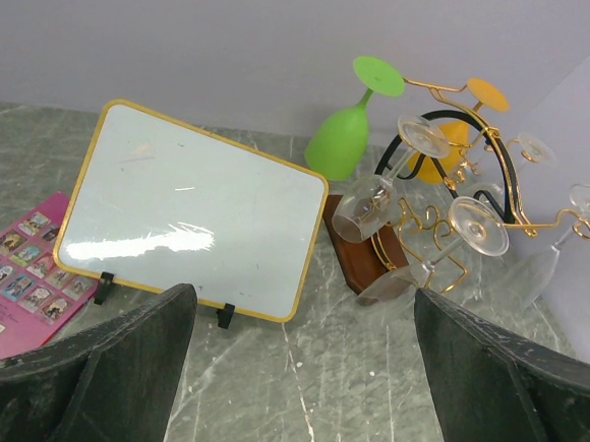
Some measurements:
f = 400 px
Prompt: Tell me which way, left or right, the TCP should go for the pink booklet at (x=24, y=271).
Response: Left

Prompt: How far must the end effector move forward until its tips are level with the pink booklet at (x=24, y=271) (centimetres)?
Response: 18.2cm

